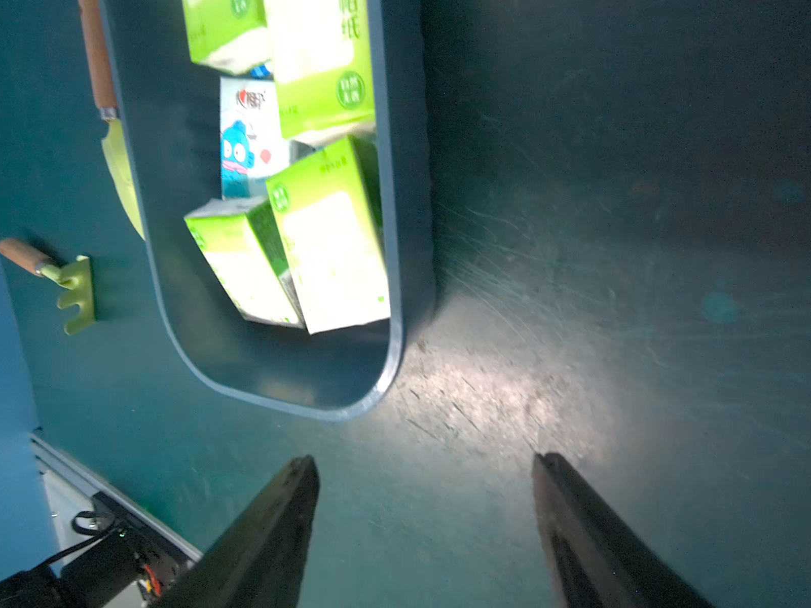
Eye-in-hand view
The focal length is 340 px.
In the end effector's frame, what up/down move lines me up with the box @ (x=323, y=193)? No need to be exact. 6 centimeters up
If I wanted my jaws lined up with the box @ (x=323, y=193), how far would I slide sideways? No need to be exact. 4 centimeters to the left
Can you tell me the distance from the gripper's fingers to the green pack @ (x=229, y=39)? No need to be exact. 19 centimeters
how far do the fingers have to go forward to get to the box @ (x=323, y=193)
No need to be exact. 9 centimeters
